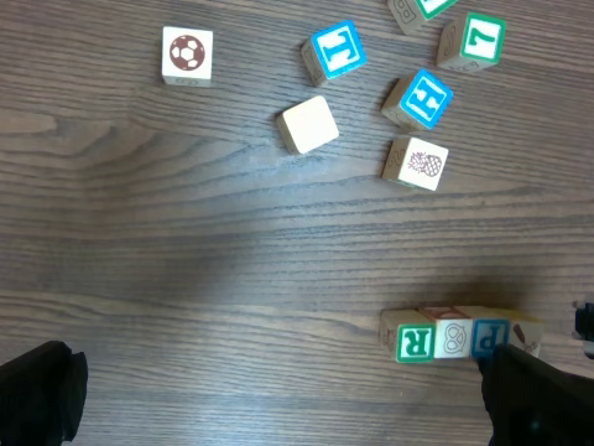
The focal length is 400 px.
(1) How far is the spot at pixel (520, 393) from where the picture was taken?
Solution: ~7.9 centimetres.
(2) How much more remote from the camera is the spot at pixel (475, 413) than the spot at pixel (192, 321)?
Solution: ~6.3 centimetres.
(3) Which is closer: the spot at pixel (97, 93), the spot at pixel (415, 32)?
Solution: The spot at pixel (97, 93).
